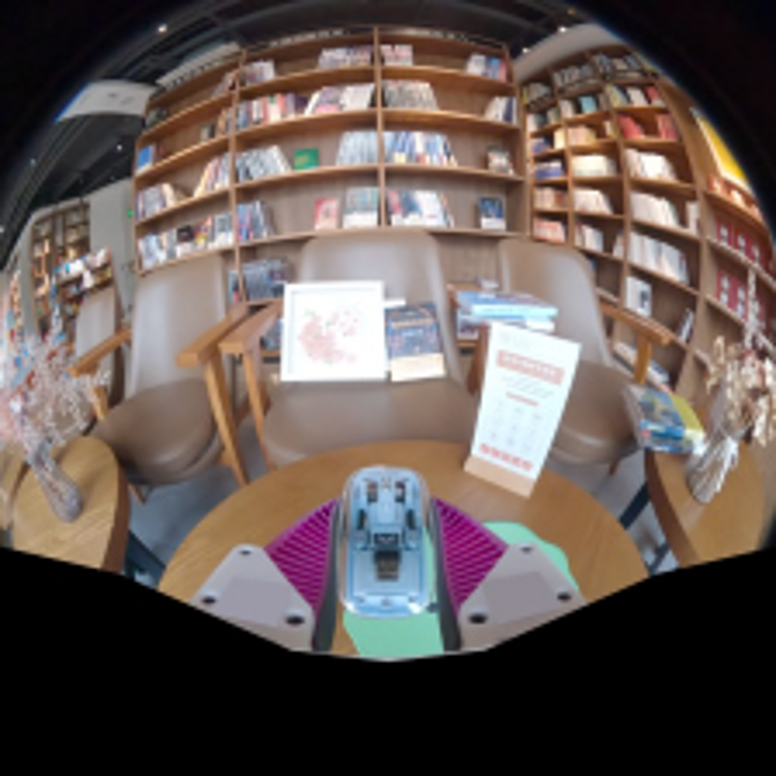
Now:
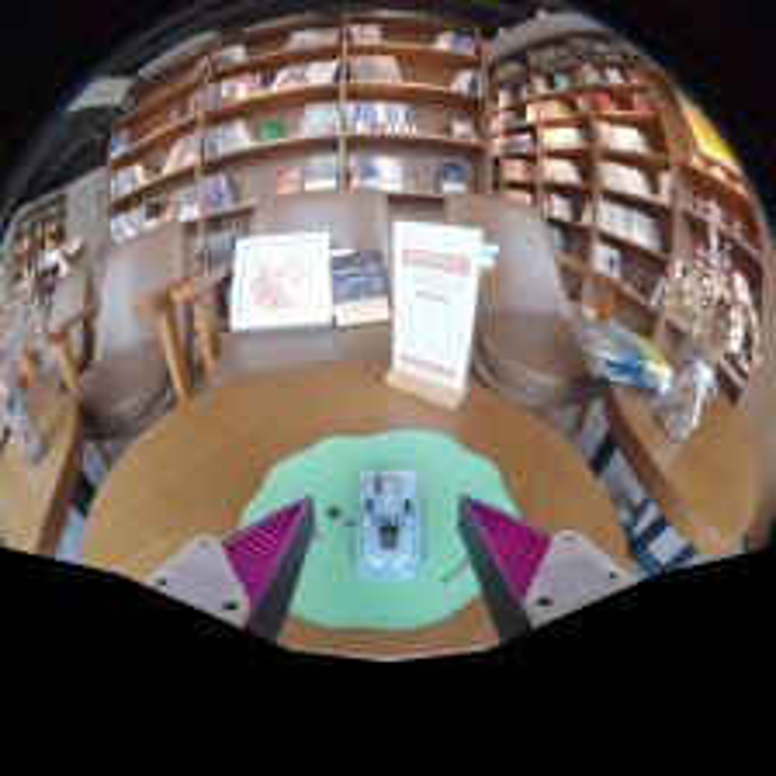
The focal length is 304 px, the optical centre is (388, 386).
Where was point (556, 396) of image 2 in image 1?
[601, 456]
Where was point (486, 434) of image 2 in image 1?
[556, 521]
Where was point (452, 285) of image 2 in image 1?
[543, 392]
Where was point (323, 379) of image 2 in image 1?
[402, 463]
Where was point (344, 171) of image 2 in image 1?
[385, 205]
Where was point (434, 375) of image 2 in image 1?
[513, 466]
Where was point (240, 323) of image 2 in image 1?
[291, 375]
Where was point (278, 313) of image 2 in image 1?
[331, 365]
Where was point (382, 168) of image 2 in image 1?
[423, 202]
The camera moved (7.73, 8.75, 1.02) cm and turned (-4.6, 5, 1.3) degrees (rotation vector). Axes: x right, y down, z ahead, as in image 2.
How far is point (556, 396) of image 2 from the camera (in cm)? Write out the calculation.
Match in image 1: (601, 456)
Lens distortion: too large to triangulate
Estimated depth ≈ 64.4 cm
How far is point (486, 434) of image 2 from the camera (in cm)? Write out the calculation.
Match in image 1: (556, 521)
Lens distortion: too large to triangulate
Estimated depth ≈ 34.3 cm
